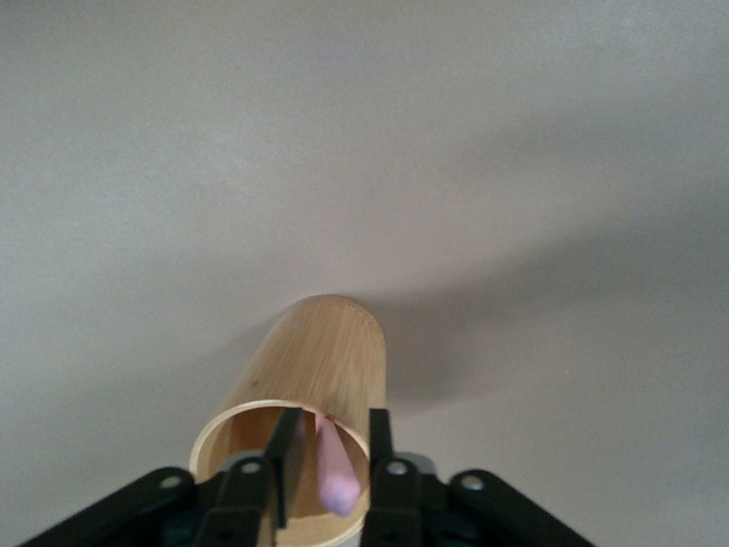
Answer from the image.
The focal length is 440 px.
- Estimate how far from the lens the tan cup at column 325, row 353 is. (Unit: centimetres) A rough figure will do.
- 22 centimetres
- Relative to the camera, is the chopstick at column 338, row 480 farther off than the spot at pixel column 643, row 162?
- no
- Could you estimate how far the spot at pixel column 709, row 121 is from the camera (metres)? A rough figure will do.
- 0.25 metres
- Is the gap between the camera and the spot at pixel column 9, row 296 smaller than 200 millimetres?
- no
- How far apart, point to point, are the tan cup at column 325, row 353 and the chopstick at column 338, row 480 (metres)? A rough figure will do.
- 0.08 metres
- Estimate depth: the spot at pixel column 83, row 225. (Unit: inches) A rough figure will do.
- 12 inches
